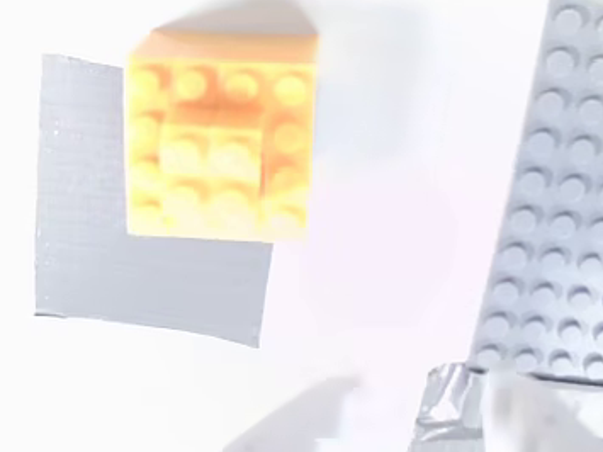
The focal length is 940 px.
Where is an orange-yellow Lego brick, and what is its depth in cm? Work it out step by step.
Position in the image: (219, 106)
Edge pixels: (126, 132), (311, 140)
Size in the image = sqrt((311 - 126)^2 + (140 - 132)^2) = 185 px
Real size: about 3.2 cm
Distance from the camera = focal length * real size / size in the image = 940 * 3.2 / 185 = 16.3 cm
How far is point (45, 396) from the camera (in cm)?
19.8
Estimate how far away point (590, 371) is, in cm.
19.7
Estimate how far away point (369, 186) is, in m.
0.180
